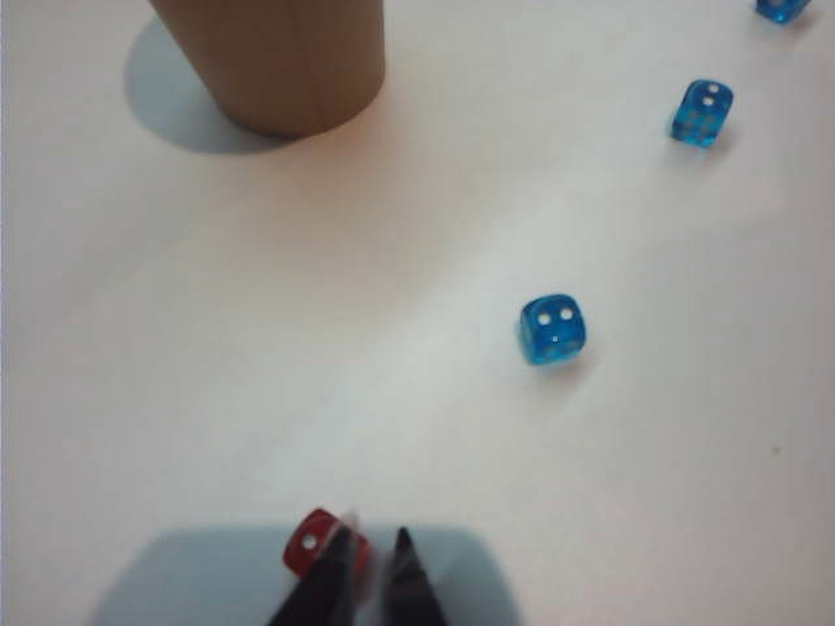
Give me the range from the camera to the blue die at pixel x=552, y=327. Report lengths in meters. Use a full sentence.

The blue die at pixel x=552, y=327 is at a depth of 0.123m.

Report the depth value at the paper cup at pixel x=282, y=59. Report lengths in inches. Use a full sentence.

The paper cup at pixel x=282, y=59 has a depth from the camera of 5.5in.

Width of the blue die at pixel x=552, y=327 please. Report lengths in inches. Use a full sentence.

The true width of the blue die at pixel x=552, y=327 is 0.6in.

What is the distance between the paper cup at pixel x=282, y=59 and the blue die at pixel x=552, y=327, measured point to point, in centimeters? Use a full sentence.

distance from the paper cup at pixel x=282, y=59 to the blue die at pixel x=552, y=327 is roughly 8.8cm

